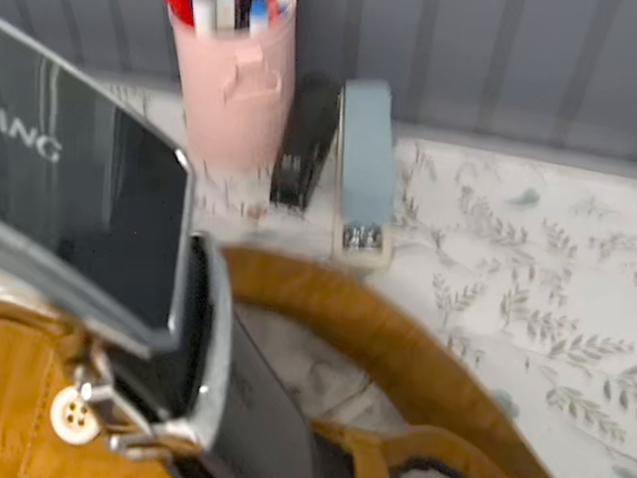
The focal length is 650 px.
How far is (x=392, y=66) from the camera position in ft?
1.838

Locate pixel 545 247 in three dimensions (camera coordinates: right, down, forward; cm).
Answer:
(15.1, 0.7, 49.5)

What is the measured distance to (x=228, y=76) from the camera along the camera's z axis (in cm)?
47.4

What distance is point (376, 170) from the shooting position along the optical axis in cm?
45.2

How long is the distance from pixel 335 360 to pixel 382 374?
35 millimetres

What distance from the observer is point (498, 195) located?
1.734 ft

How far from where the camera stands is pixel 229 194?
1.709 feet

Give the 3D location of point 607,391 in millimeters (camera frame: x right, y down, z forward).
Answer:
(164, 85, 423)

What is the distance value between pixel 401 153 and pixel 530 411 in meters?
0.224

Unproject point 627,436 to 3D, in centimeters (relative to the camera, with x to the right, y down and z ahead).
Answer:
(16.8, 10.5, 40.5)

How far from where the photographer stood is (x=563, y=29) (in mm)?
507

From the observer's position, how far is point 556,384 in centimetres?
42.4

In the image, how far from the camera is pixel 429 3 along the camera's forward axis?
51.9 cm

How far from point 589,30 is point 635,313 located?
0.184 metres

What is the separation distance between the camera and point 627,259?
1.609 ft
